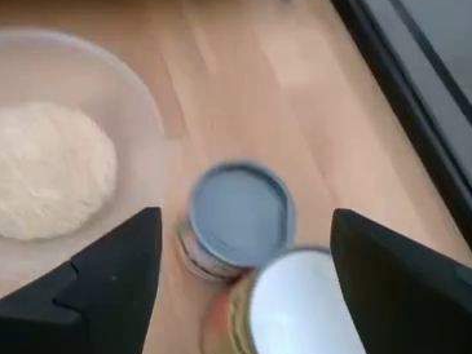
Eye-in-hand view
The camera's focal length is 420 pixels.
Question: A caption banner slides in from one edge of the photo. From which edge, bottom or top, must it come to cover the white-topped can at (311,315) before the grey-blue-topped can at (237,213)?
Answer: bottom

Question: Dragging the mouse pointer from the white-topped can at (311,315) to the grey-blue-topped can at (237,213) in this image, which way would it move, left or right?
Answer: left

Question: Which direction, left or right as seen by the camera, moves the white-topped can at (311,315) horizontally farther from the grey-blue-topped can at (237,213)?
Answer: right

